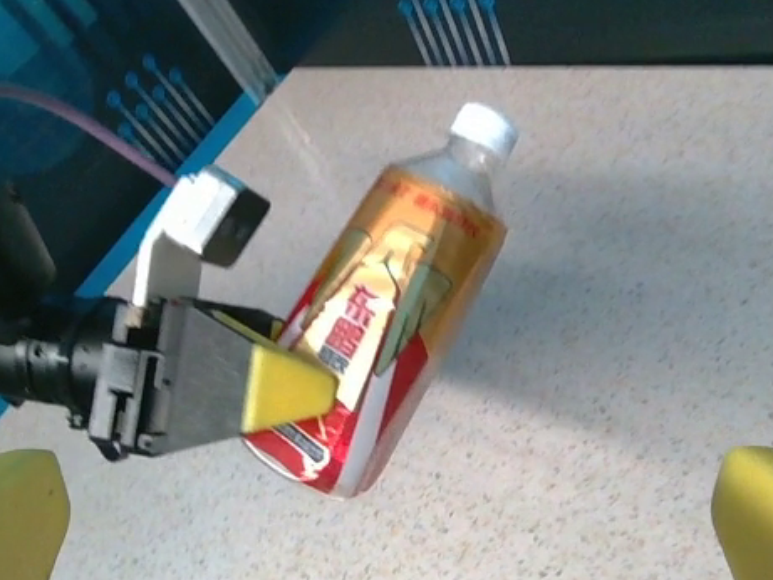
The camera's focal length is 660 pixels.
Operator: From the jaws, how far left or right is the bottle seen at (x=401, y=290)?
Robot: Right: 0.8 cm
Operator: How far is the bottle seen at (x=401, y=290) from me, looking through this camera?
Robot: 27.6 cm
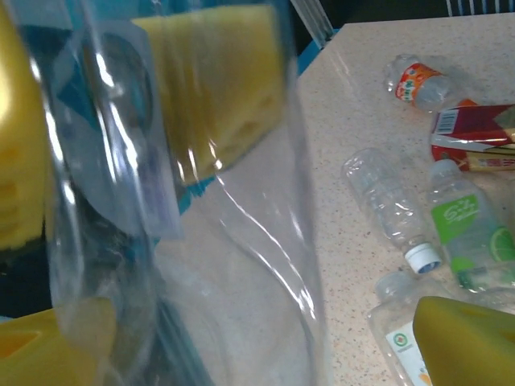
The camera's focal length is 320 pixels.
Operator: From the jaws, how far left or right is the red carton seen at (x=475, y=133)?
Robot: Right: 22.8 cm
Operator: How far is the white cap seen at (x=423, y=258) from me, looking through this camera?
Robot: 32.3 cm
